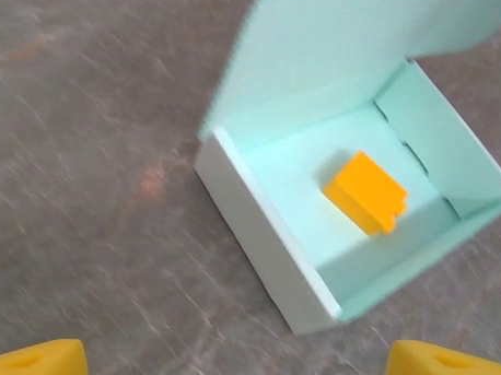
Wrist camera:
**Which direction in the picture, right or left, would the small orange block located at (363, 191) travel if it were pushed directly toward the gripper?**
Left

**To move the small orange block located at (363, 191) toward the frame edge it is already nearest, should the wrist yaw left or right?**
Left

